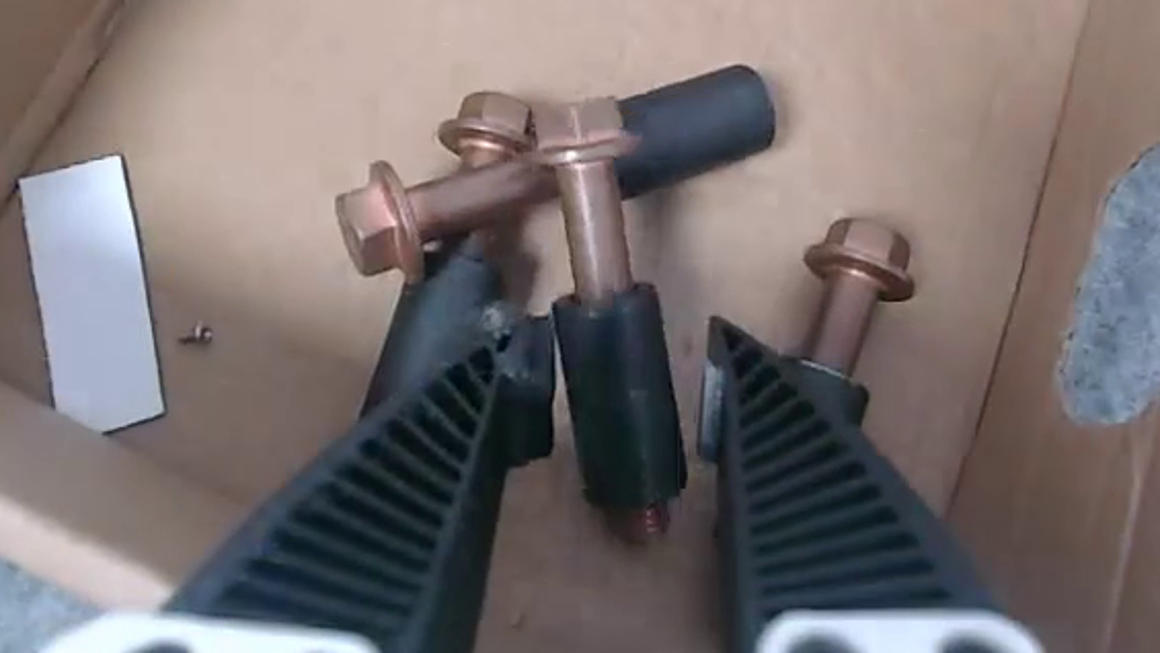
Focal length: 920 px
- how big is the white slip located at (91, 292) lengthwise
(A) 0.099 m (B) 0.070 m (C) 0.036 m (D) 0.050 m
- D
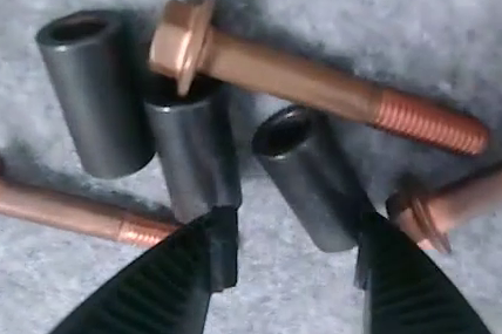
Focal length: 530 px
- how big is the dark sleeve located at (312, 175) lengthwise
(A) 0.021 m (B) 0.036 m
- B
